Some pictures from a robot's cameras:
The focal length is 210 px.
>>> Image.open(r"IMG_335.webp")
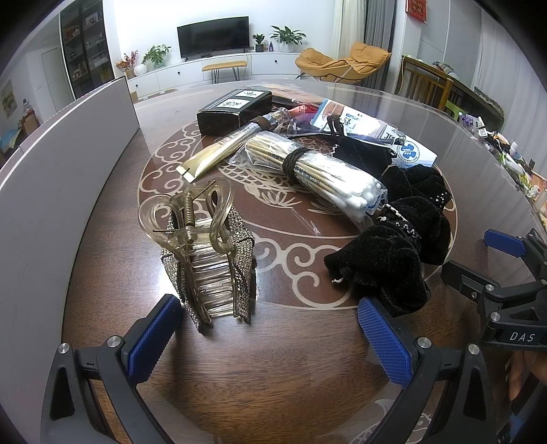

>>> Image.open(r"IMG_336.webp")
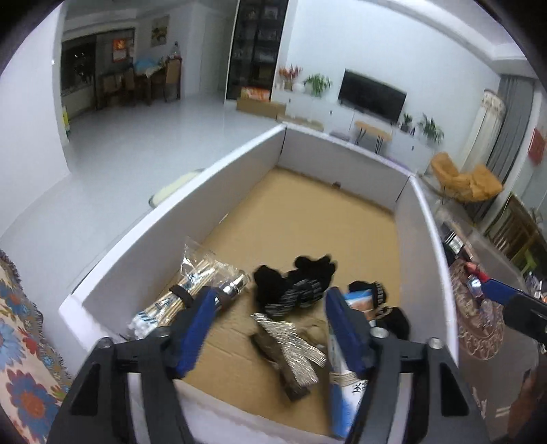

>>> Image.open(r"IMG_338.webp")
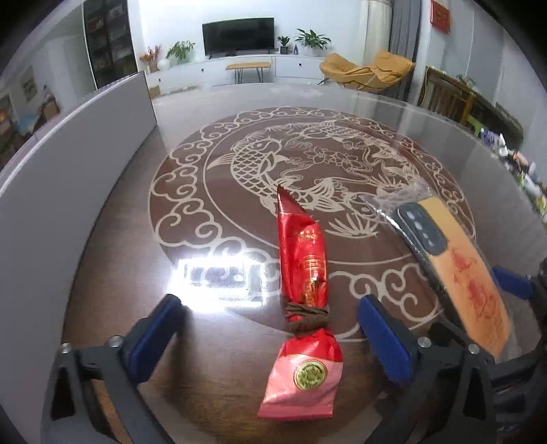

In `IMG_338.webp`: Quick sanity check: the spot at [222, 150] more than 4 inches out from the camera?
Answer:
Yes.
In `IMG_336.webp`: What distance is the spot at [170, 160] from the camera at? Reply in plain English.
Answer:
Maybe 69.9 inches.
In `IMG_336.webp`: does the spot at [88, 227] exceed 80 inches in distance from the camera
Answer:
No.
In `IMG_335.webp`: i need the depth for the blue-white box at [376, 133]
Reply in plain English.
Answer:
8.0 inches, roughly.
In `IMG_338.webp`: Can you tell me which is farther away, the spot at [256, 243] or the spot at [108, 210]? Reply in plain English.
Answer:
The spot at [108, 210] is deeper.
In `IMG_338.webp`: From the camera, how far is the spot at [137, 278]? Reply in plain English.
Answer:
5.5 inches from the camera.
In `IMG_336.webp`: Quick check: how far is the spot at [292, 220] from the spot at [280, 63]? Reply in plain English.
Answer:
The distance is about 139.5 inches.
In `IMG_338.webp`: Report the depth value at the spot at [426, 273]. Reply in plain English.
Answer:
Somewhere near 5.5 inches.
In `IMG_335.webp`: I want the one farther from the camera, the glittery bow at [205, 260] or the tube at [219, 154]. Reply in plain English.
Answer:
The more distant is the tube.
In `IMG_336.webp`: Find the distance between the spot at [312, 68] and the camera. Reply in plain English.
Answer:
Close to 96.8 inches.
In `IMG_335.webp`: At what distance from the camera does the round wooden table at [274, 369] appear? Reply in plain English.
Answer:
Looks like 4.2 inches.
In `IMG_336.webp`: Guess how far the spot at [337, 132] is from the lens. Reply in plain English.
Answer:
It's about 112.2 inches away.
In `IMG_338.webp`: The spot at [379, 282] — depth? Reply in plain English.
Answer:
I'd estimate 5.4 inches.
